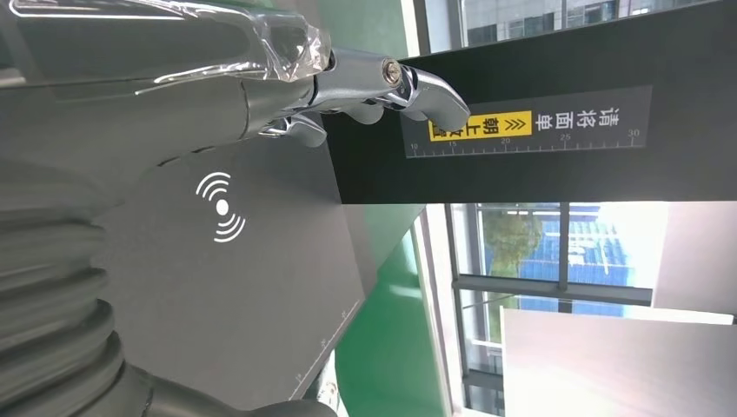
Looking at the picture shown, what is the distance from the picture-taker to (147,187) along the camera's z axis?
251 millimetres

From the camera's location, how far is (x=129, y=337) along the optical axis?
9.22 inches
